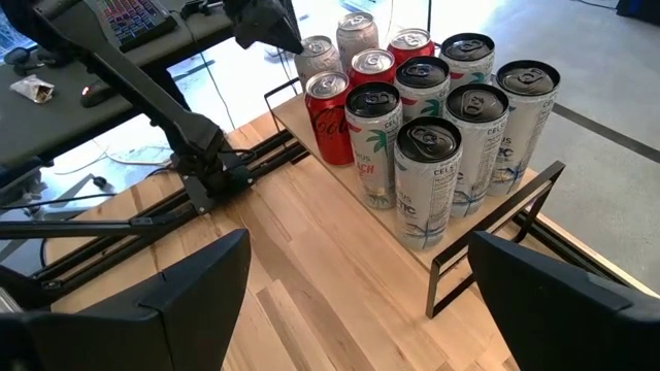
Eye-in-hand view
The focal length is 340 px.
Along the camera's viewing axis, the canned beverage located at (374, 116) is 0.314 m out.
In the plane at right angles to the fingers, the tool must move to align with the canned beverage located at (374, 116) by 0.025 m to the right and 0.006 m up.
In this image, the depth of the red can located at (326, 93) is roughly 0.404 m.
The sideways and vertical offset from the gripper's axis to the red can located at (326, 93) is 0.024 m to the left and 0.018 m up.
